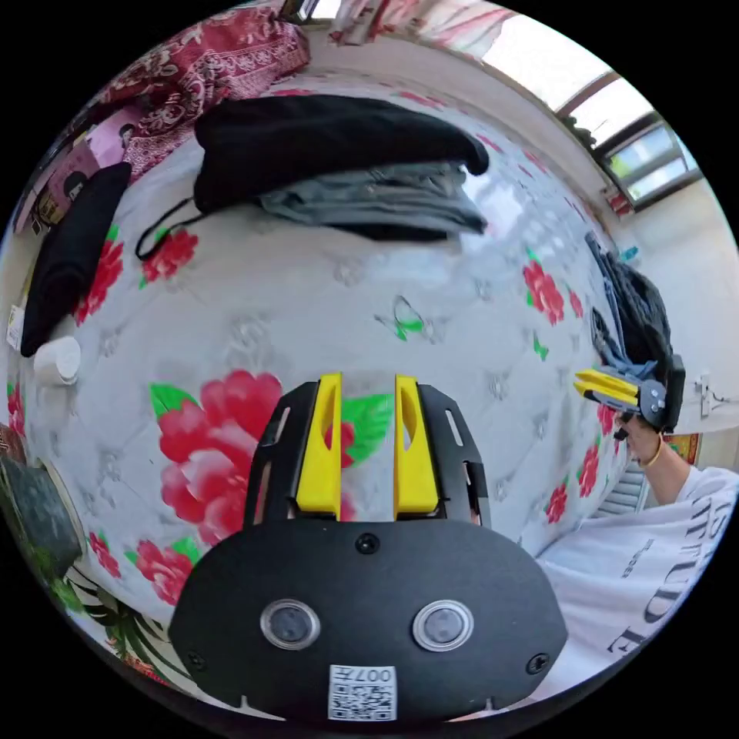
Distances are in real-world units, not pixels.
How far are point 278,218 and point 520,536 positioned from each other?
0.527 metres

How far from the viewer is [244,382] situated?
164 millimetres

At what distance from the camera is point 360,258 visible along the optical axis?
0.209 m

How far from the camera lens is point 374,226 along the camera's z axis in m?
0.213

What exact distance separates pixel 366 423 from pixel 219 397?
130 mm

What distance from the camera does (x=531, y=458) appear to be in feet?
0.778

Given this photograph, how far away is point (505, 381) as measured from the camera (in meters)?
0.238

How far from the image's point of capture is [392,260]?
21.9 centimetres

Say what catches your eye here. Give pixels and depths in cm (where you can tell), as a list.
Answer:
- gray garment (377, 198): 19.8 cm
- black garment (323, 135)

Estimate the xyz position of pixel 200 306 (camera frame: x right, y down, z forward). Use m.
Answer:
(-0.160, -0.064, 0.160)

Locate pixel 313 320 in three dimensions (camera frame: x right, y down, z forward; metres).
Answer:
(-0.052, -0.049, 0.187)

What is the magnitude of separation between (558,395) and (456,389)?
222 mm

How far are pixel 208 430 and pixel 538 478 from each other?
406mm

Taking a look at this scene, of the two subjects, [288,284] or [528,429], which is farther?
[528,429]

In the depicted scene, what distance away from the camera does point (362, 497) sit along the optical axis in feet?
0.574

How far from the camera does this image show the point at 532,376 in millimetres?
255

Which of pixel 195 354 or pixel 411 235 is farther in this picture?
pixel 411 235
